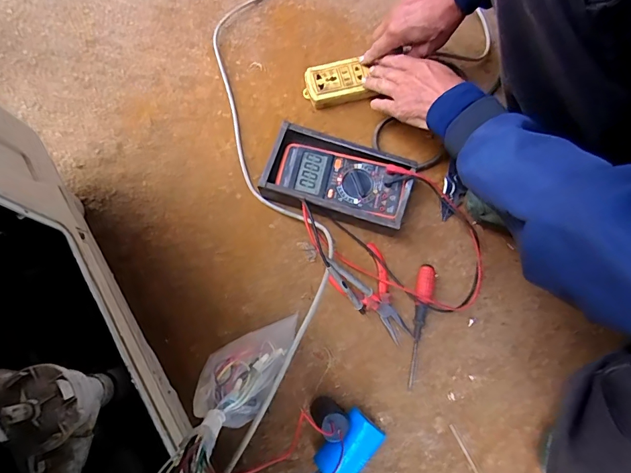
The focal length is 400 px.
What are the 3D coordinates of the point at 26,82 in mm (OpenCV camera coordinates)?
(-502, -267, 686)

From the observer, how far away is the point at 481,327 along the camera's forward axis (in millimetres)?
568

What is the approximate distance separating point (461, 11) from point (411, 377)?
496 mm

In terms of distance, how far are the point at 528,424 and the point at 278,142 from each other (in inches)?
20.71

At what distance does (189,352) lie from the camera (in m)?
0.55

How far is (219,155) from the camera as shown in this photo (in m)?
0.64

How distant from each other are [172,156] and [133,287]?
215 mm

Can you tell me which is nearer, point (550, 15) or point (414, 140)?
point (550, 15)

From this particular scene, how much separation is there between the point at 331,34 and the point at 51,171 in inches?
19.60

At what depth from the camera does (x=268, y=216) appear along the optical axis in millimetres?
602

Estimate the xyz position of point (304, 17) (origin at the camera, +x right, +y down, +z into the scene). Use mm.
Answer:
(-19, -391, 708)

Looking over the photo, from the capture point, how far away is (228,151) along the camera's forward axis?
2.082ft

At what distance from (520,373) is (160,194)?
59.1 cm

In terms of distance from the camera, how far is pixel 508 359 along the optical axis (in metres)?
0.56

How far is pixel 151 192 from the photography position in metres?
0.62

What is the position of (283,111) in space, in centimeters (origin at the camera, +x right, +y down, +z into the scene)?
(-5.3, -20.5, 65.0)

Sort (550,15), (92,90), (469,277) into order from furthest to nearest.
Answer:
1. (92,90)
2. (469,277)
3. (550,15)

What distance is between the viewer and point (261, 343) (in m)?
0.46

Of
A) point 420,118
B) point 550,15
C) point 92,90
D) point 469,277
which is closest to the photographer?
point 550,15

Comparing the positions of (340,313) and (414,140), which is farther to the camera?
(414,140)

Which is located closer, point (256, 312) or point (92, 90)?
point (256, 312)

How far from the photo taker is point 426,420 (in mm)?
537

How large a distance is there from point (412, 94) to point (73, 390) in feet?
1.66
